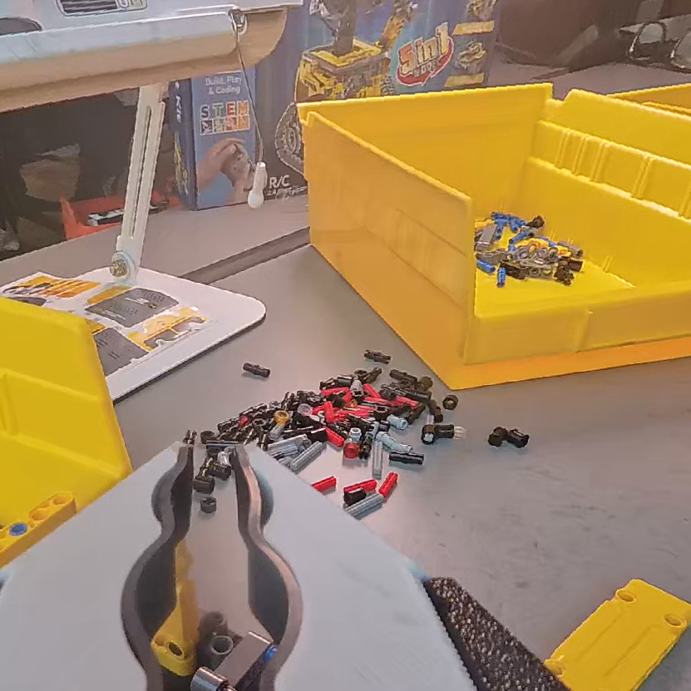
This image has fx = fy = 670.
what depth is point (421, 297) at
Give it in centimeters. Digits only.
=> 41.3
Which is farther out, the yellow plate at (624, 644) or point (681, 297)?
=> point (681, 297)
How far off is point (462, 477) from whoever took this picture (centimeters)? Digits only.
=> 32.3
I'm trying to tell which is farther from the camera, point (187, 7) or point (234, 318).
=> point (234, 318)
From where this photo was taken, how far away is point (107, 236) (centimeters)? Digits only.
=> 63.0
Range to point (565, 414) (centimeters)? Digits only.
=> 38.1
